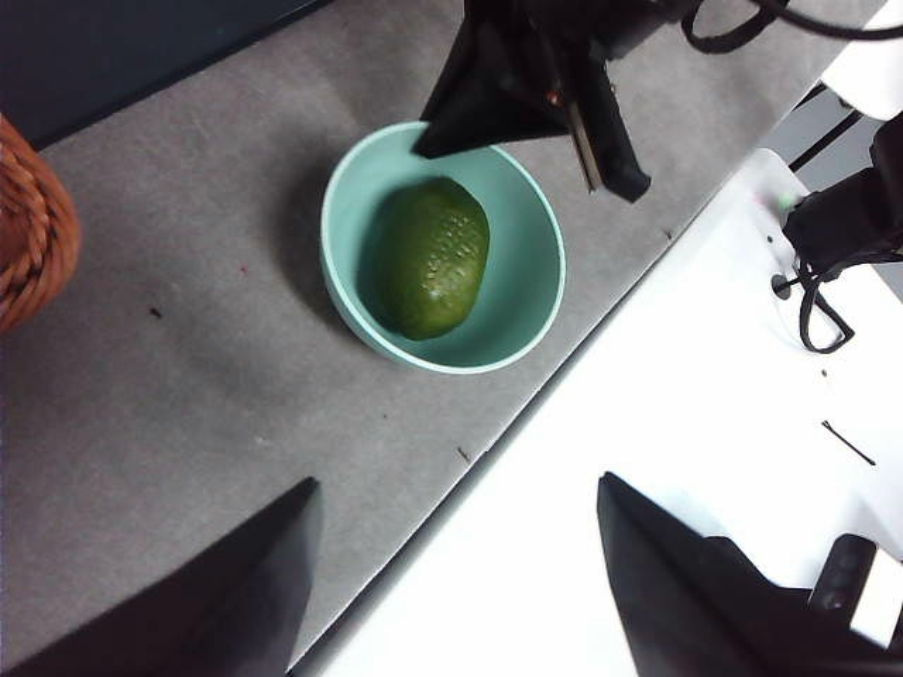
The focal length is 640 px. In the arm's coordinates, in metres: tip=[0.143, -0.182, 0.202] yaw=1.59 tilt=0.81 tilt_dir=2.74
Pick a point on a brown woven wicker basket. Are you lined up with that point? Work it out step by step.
Brown woven wicker basket: at (38, 224)
Going straight down, the gripper lands at: (301, 544)
Error right in the image ≈ -0.106 m
Error up in the image ≈ 0.096 m
Image right, in the arm's axes = (cos(yaw), sin(yaw)) = (cos(1.59), sin(1.59)) = (-0.019, 1.000)
Image up, in the arm's axes = (-sin(yaw), cos(yaw)) = (-1.000, -0.019)
Move = error right * image right + error up * image up = -0.106 * (-0.019, 1.000) + 0.096 * (-1.000, -0.019) = (-0.094, -0.108) m
Target = tip + move = (0.143, -0.182) + (-0.094, -0.108) = (0.049, -0.290) m
Distance to move = sqrt((-0.094)^2 + (-0.108)^2) = 0.143 m
Lined up (within 0.02 m)? 0.143 >= 0.02, so no
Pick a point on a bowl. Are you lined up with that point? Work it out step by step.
Bowl: at (518, 299)
Going straight down, the gripper lands at: (301, 544)
Error right in the image ≈ 0.092 m
Error up in the image ≈ 0.118 m
Image right, in the arm's axes = (cos(yaw), sin(yaw)) = (cos(1.59), sin(1.59)) = (-0.019, 1.000)
Image up, in the arm's axes = (-sin(yaw), cos(yaw)) = (-1.000, -0.019)
Move = error right * image right + error up * image up = 0.092 * (-0.019, 1.000) + 0.118 * (-1.000, -0.019) = (-0.120, 0.090) m
Target = tip + move = (0.143, -0.182) + (-0.120, 0.090) = (0.023, -0.092) m
Distance to move = sqrt((-0.120)^2 + 0.090^2) = 0.150 m
Lined up (within 0.02 m)? 0.150 >= 0.02, so no
